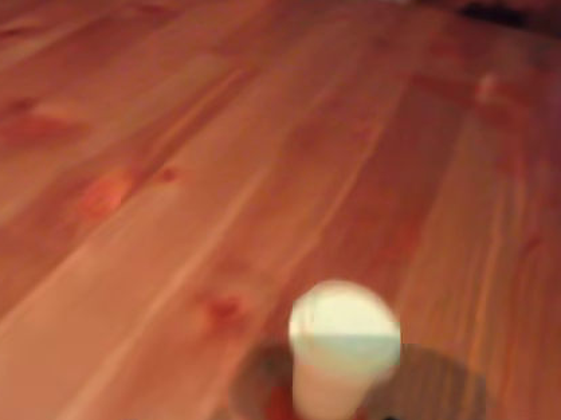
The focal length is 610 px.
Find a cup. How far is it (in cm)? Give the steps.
Location: (342, 330)
Endpoints: (294, 358), (399, 351)
Size in pixels = √((399 − 294)² + (358 − 351)²) = 105 px
Actual size ≈ 3.5 cm
Distance = focal length × actual size / size in pixels = 610 × 3.5 / 105 = 20.3 cm
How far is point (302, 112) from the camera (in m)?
0.390
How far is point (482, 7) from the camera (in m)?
0.583
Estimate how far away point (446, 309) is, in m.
0.272
